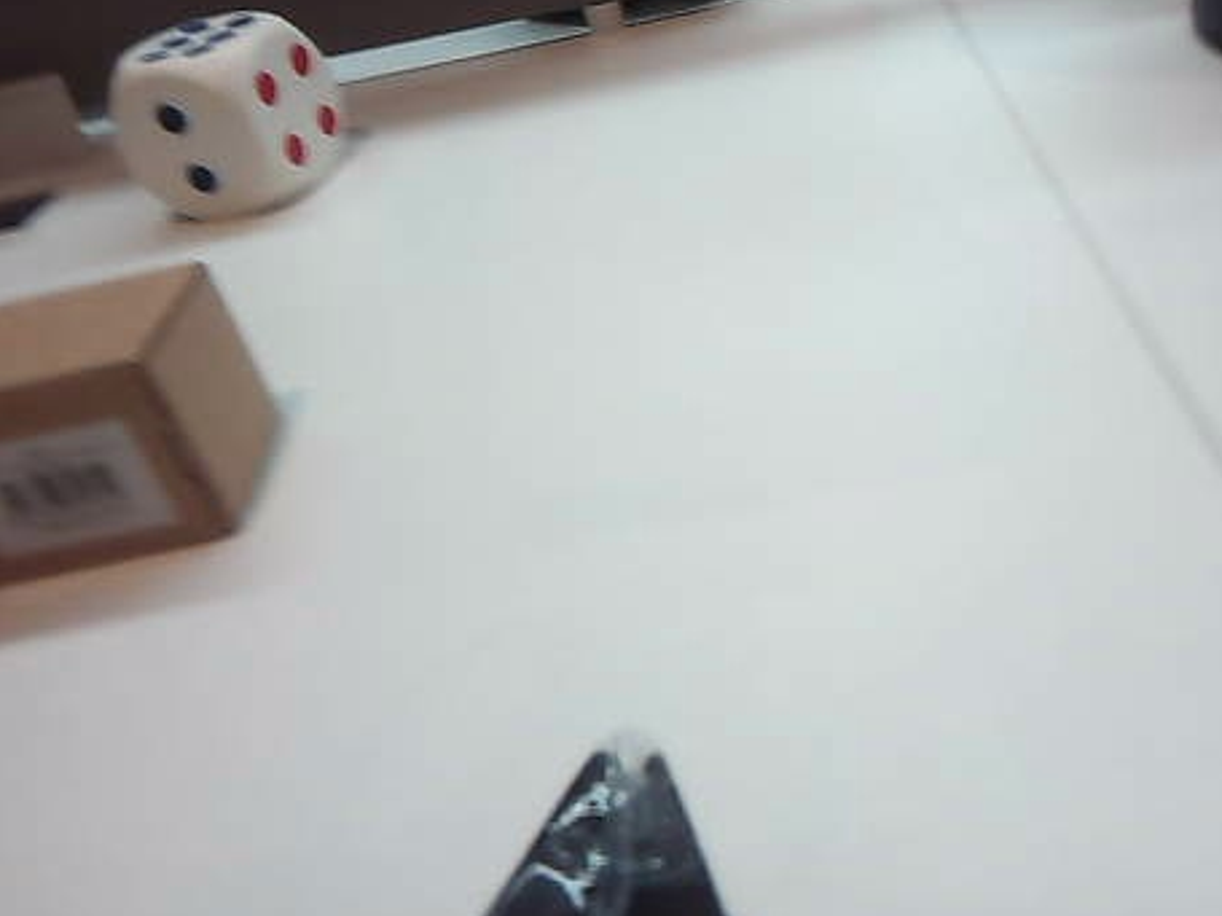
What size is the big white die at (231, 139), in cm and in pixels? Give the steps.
Physical size ≈ 10.6 cm
Endpoints: (209, 16), (244, 212)
Size in the image = √((244 − 209)² + (212 − 16)²) = 199 px
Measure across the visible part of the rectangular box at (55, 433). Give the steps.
Physical size ≈ 8.7 cm
Endpoints: (27, 302), (84, 564)
Size in the image = √((84 − 27)² + (564 − 302)²) = 268 px
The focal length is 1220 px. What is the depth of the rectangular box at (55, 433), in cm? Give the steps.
Distance from the camera = focal length × physical size ÷ size in the image = 1220 × 8.7 ÷ 268 = 39.6 cm
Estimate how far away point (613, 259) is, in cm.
49.2
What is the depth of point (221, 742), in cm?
31.1
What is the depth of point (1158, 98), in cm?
51.9
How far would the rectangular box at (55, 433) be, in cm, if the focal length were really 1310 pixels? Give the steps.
Distance from the camera = focal length × physical size ÷ size in the image = 1310 × 8.7 ÷ 268 = 42.5 cm
